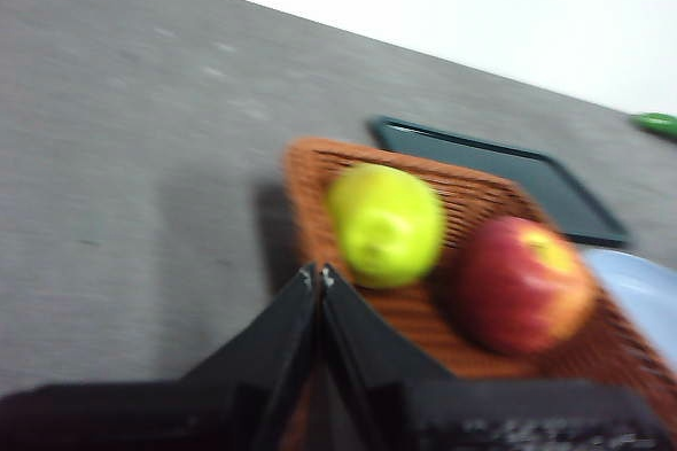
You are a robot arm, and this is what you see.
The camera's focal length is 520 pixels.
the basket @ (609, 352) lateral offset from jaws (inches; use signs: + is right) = 6.5
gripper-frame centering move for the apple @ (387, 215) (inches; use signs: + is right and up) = [1.4, -1.6]
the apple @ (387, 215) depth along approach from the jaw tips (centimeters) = 13.1
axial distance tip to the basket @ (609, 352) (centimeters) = 12.7
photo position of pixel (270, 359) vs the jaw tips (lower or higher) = lower
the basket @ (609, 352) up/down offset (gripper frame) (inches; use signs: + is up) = -4.9
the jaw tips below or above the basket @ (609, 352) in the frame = above
